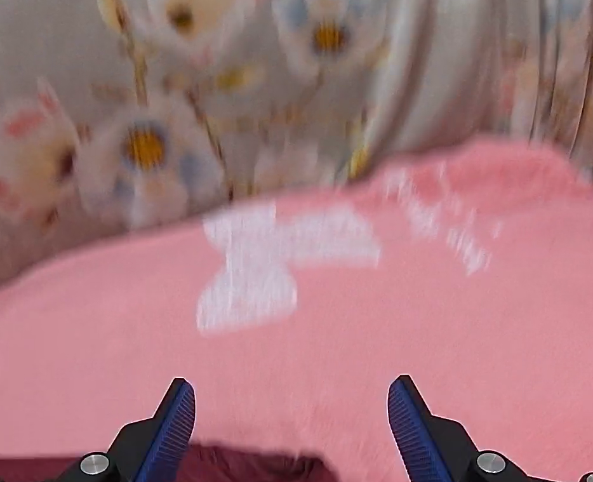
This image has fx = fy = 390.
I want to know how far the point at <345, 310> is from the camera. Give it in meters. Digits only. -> 0.344
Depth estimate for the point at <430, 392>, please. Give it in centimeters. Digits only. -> 24.0
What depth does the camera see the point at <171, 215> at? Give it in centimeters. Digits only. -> 60.0
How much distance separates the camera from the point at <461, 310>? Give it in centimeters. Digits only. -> 31.1
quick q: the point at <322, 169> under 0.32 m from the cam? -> nope
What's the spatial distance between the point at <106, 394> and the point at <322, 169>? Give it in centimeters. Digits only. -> 45.0
